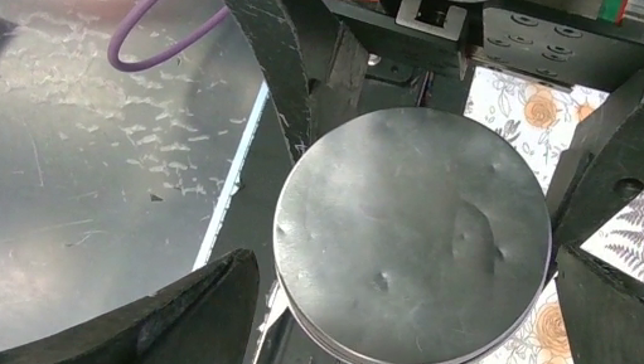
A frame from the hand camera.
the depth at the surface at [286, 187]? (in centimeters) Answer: I'd estimate 16.9 centimeters.
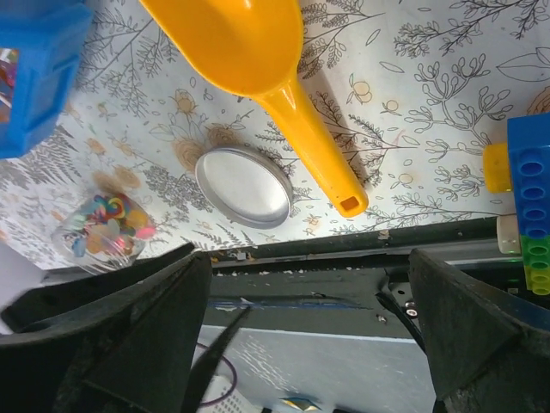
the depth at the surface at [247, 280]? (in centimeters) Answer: I'd estimate 44.3 centimeters.
